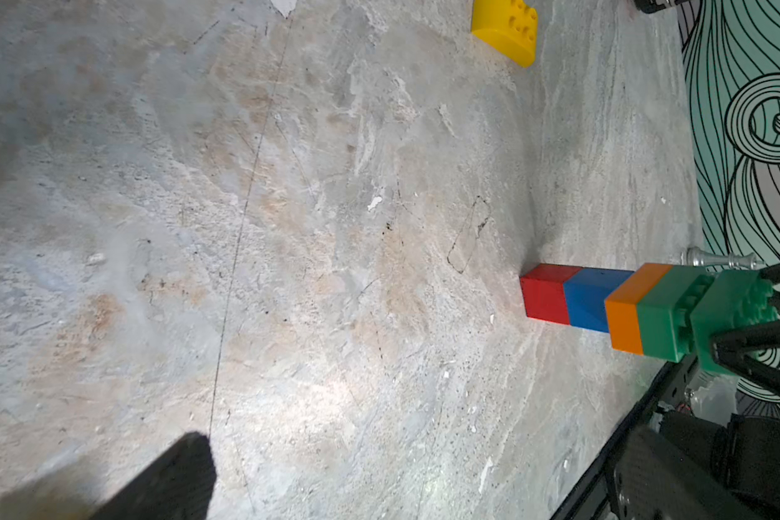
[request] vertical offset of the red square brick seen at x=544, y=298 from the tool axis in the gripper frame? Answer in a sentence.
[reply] For the arm to point straight at the red square brick seen at x=544, y=298, its up/down shift in gripper coordinates is 4.6 inches down.
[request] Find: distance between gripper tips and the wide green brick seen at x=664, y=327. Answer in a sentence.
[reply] Distance is 8.0 inches.
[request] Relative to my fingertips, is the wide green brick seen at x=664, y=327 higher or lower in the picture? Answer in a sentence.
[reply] In the picture, the wide green brick seen at x=664, y=327 appears higher than the fingertips.
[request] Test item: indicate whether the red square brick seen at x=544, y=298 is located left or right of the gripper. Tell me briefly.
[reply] Should be right.
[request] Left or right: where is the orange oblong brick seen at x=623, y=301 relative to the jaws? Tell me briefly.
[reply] Right!
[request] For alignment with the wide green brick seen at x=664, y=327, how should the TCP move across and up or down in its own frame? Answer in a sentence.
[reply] To line the gripper up with the wide green brick seen at x=664, y=327 in its own frame, it should move 5.6 inches to the right and 3.1 inches down.
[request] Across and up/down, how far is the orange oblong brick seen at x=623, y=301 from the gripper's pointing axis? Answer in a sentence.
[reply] Move 5.0 inches to the right and 3.0 inches down.
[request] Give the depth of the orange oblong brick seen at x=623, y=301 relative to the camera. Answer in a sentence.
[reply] It's roughly 10.2 inches from the lens.
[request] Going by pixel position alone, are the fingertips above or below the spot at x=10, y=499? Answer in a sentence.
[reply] In the picture, the fingertips are above the spot at x=10, y=499.
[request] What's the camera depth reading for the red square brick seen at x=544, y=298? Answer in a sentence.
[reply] It's 12.7 inches away.
